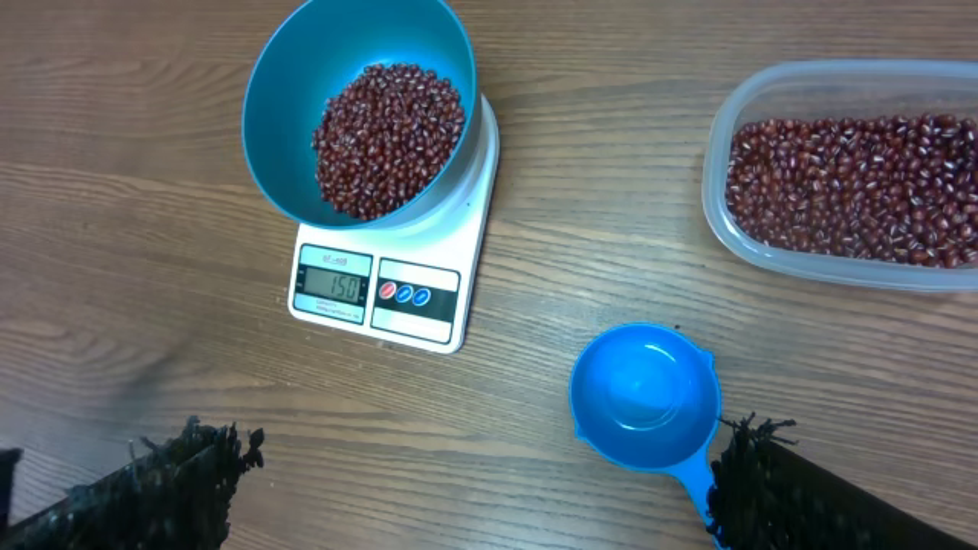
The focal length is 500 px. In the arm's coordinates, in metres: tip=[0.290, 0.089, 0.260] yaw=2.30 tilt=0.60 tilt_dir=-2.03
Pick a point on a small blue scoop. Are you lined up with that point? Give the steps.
Small blue scoop: pixel (647, 407)
Spot straight below the gripper: (575, 373)
Error right in the picture ≈ 0.043 m
Error up in the picture ≈ -0.022 m
Picture right, in the arm's axes = (cos(yaw), sin(yaw)) = (cos(2.30), sin(2.30)) = (-0.666, 0.746)
Picture up, in the arm's axes = (-sin(yaw), cos(yaw)) = (-0.746, -0.666)
Move = error right * picture right + error up * picture up = 0.043 * (-0.666, 0.746) + (-0.022) * (-0.746, -0.666) = (-0.012, 0.047) m
New position = tip + move = (0.290, 0.089) + (-0.012, 0.047) = (0.278, 0.136) m
Distance to move = sqrt((-0.012)^2 + 0.047^2) = 0.049 m
Lined up (within 0.02 m)? 0.049 >= 0.02, so no
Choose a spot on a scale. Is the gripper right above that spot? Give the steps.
Scale: pixel (382, 281)
Spot straight below the gripper: (575, 373)
Error right in the picture ≈ -0.149 m
Error up in the picture ≈ 0.064 m
Picture right, in the arm's axes = (cos(yaw), sin(yaw)) = (cos(2.30), sin(2.30)) = (-0.666, 0.746)
Picture up, in the arm's axes = (-sin(yaw), cos(yaw)) = (-0.746, -0.666)
Move = error right * picture right + error up * picture up = -0.149 * (-0.666, 0.746) + 0.064 * (-0.746, -0.666) = (0.051, -0.154) m
New position = tip + move = (0.290, 0.089) + (0.051, -0.154) = (0.341, -0.065) m
Distance to move = sqrt(0.051^2 + (-0.154)^2) = 0.162 m
Lined up (within 0.02 m)? 0.162 >= 0.02, so no
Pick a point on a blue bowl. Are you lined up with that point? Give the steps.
Blue bowl: pixel (338, 37)
Spot straight below the gripper: (575, 373)
Error right in the picture ≈ -0.164 m
Error up in the picture ≈ 0.237 m
Picture right, in the arm's axes = (cos(yaw), sin(yaw)) = (cos(2.30), sin(2.30)) = (-0.666, 0.746)
Picture up, in the arm's axes = (-sin(yaw), cos(yaw)) = (-0.746, -0.666)
Move = error right * picture right + error up * picture up = -0.164 * (-0.666, 0.746) + 0.237 * (-0.746, -0.666) = (-0.068, -0.280) m
New position = tip + move = (0.290, 0.089) + (-0.068, -0.280) = (0.222, -0.191) m
Distance to move = sqrt((-0.068)^2 + (-0.280)^2) = 0.288 m
Lined up (within 0.02 m)? 0.288 >= 0.02, so no
